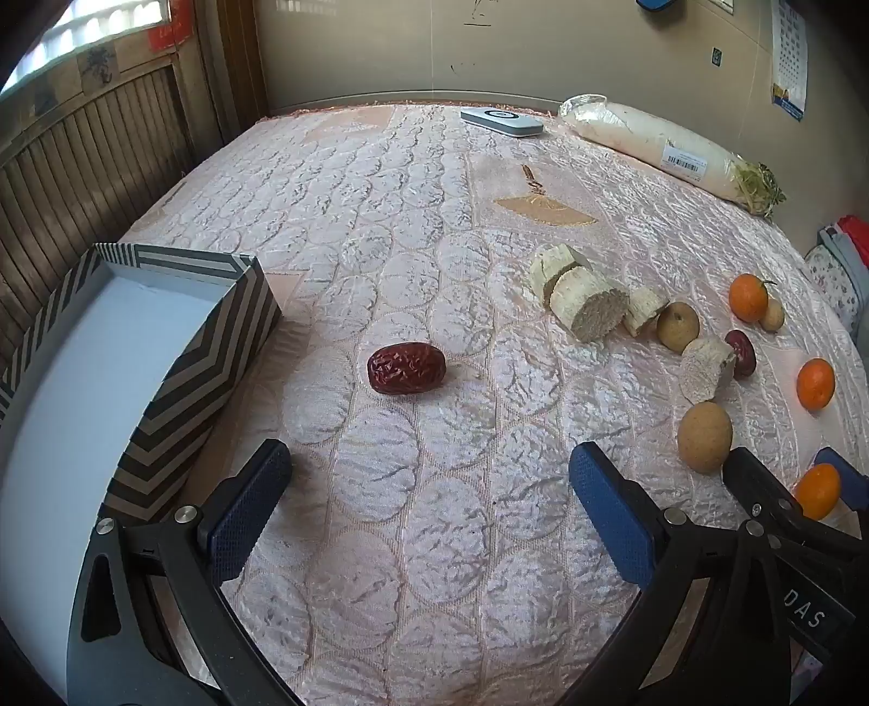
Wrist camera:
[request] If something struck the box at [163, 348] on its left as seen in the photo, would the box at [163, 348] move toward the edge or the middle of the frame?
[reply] the middle
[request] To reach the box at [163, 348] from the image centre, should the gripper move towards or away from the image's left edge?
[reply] towards
